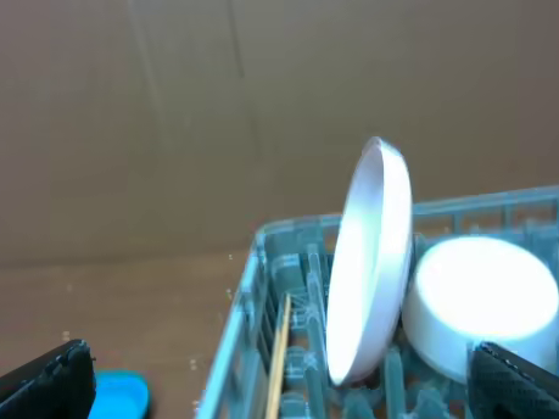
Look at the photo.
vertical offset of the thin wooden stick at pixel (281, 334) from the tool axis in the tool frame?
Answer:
Down by 19.9 centimetres.
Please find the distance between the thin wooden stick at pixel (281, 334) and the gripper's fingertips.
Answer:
Roughly 31.2 centimetres.
